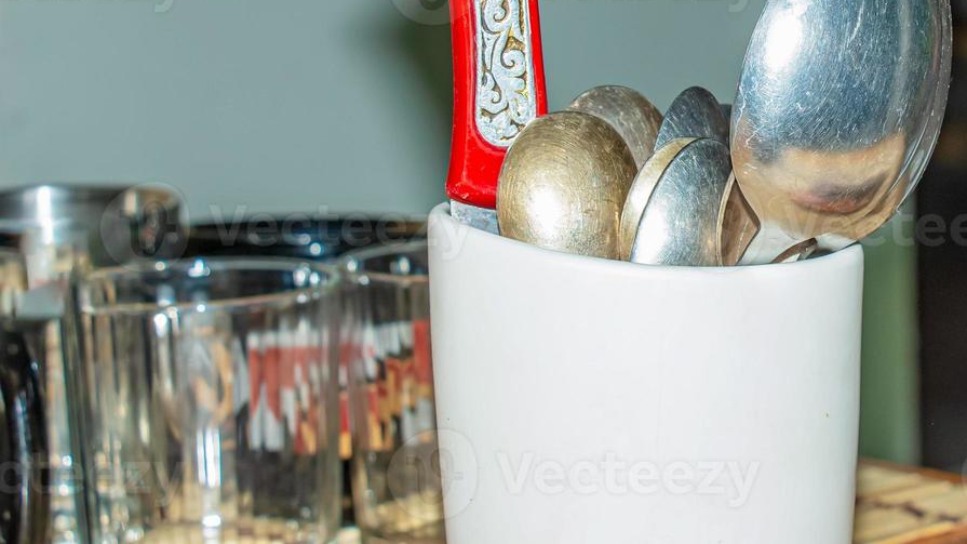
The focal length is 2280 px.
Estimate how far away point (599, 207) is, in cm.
47.7
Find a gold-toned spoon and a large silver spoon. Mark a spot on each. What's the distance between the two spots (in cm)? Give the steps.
Gold-toned spoon: at (566, 185), depth ≈ 47.5 cm
Large silver spoon: at (862, 55), depth ≈ 45.6 cm
Gap in the image plane ≈ 6.7 cm
Depth gap = 47.5 - 45.6 = 1.9 cm
Distance = √(gap in the image plane² + depth gap²) = √(6.7² + 1.9²) = 7.0 cm
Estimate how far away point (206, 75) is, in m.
0.733
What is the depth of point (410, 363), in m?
0.580
